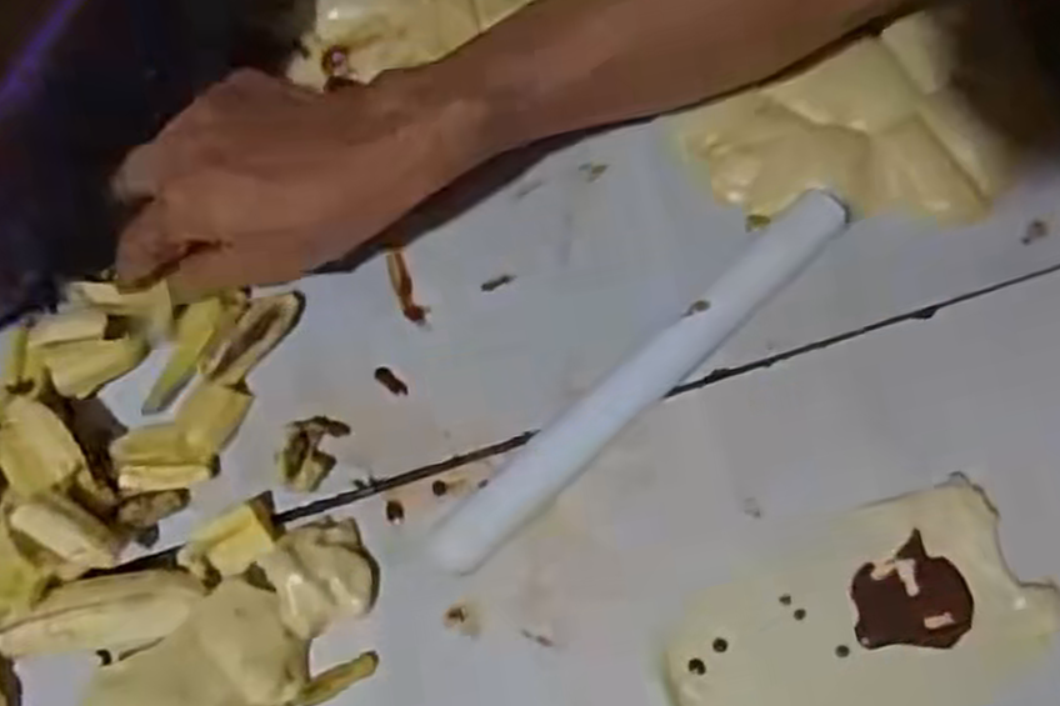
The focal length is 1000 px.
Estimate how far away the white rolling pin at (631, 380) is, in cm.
43.5
